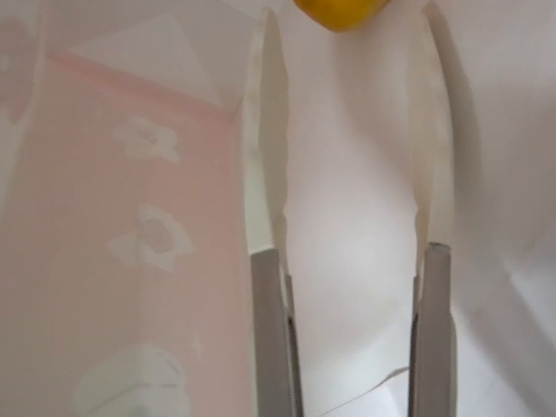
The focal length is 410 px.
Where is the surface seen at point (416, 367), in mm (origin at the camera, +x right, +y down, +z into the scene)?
(31, 34, 87)

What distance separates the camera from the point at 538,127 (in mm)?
109

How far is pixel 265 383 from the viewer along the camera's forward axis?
86 millimetres

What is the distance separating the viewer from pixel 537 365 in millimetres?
110

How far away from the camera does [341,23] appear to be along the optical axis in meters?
0.169

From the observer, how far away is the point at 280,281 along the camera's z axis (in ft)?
0.323

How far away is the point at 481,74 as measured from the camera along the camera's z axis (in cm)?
12.8

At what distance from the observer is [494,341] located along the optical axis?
124 millimetres

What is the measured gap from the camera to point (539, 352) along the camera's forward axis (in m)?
0.110

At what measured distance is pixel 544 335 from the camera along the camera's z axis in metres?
0.108
